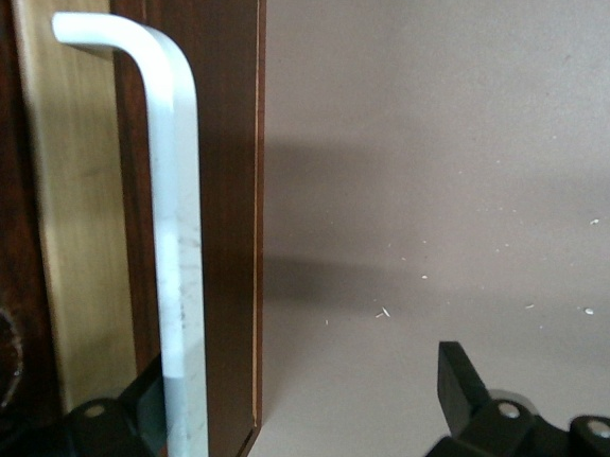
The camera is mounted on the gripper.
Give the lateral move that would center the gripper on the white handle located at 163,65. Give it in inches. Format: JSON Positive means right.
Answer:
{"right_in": -1.3}
